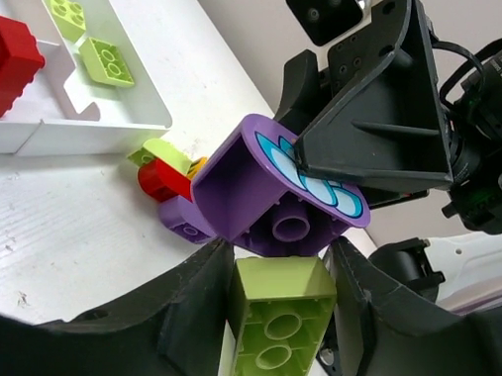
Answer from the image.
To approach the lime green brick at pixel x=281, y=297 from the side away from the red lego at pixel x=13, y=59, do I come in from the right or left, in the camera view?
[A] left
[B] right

B

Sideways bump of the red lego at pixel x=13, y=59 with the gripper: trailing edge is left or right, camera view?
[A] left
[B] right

B

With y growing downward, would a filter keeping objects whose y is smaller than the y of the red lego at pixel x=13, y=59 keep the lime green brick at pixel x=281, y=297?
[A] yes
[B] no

B

